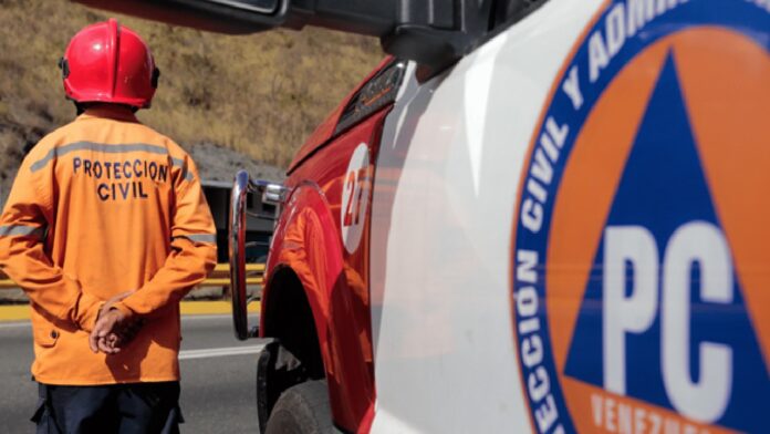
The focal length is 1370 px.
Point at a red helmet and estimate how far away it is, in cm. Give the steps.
Pixel: (110, 66)
Edges: (64, 52), (157, 81)
Span in pixels = √((157 - 64)² + (81 - 52)²) = 97 px
True span ≈ 27.1 cm
Distance = focal length × true span / span in pixels = 1370 × 27.1 / 97 = 382.8 cm
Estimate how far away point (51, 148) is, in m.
3.726
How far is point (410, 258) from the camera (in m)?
2.698
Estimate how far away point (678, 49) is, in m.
2.163
